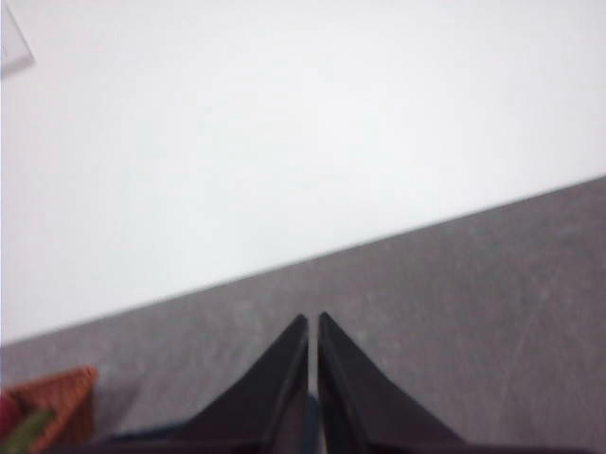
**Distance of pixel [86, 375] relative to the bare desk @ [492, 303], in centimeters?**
48.6 cm.

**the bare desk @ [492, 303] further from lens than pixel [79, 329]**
No.

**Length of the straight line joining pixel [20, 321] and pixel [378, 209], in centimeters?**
76.0 cm.

